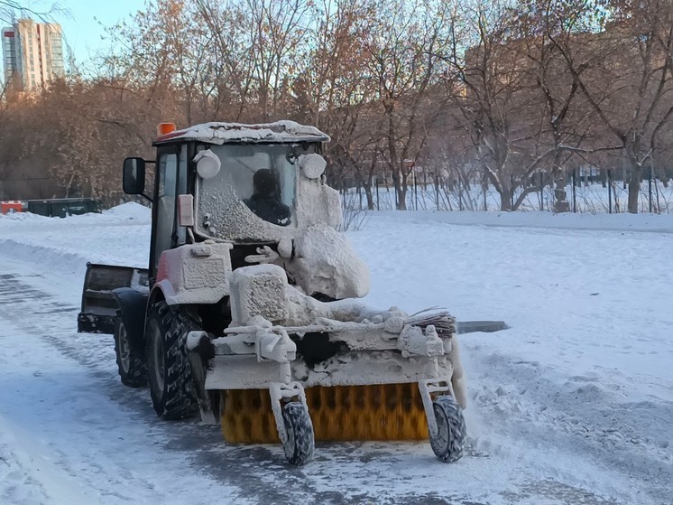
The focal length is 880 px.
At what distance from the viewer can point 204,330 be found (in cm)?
670

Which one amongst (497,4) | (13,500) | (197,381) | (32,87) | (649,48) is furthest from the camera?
(32,87)

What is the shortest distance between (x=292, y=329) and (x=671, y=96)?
107ft

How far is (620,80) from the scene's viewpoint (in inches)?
1178

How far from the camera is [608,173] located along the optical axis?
97.1 ft

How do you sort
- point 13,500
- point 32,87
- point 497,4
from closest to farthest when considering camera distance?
point 13,500 → point 497,4 → point 32,87

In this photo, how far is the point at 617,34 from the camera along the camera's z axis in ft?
91.5

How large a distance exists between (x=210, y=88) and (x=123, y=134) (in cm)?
872

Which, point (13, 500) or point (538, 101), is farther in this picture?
point (538, 101)

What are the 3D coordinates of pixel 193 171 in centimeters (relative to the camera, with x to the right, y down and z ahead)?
(-110, -63, 683)

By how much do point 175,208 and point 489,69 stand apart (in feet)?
87.5

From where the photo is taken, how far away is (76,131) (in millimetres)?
45312

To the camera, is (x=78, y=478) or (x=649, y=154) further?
(x=649, y=154)

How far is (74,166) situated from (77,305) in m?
38.2

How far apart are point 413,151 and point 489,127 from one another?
708 cm

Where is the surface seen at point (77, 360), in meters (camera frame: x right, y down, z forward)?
(-2.73, 1.13, 9.32)

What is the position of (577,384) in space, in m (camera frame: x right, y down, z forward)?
(1.88, 1.03, 6.89)

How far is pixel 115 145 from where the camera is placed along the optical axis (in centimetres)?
4309

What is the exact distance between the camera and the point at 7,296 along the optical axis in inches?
593

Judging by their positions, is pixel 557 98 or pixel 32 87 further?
pixel 32 87

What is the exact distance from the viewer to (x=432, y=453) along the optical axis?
5.77m

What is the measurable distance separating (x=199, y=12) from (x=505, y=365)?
79.5ft

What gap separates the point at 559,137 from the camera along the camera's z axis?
30.7 m
